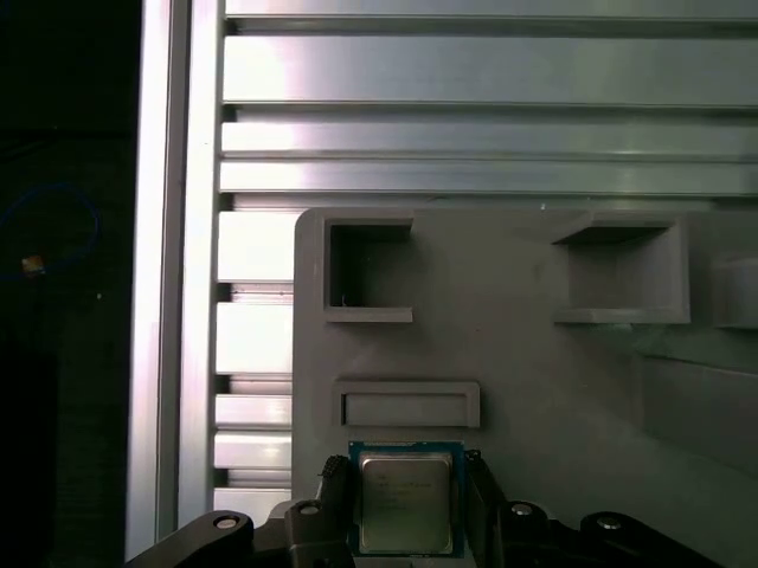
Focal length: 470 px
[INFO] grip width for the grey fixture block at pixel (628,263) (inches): 1.8
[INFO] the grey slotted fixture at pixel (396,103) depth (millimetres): 207
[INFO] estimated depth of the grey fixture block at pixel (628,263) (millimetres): 184
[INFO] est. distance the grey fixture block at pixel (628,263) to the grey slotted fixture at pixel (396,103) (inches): 4.7
